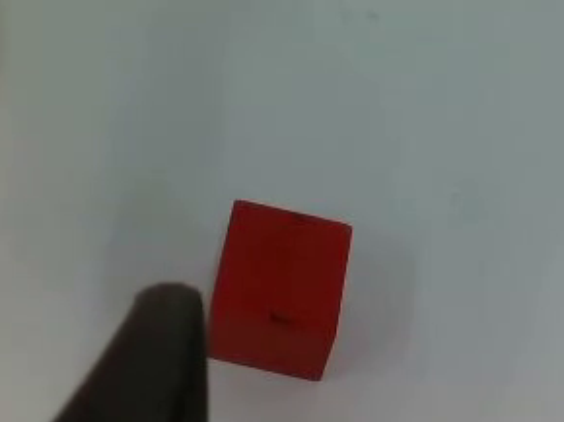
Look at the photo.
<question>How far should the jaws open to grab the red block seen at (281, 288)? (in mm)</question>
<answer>Around 49 mm, I'd say.</answer>
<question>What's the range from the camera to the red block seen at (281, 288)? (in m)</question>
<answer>That's 0.463 m.</answer>
